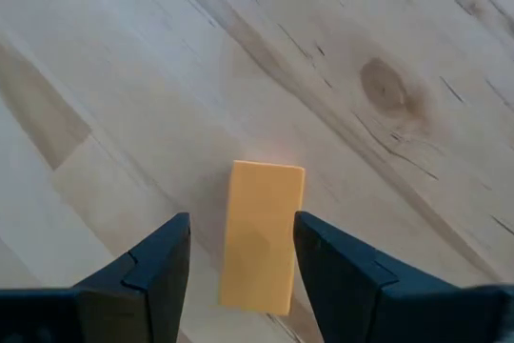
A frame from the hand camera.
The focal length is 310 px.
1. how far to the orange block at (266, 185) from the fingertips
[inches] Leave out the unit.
0.9
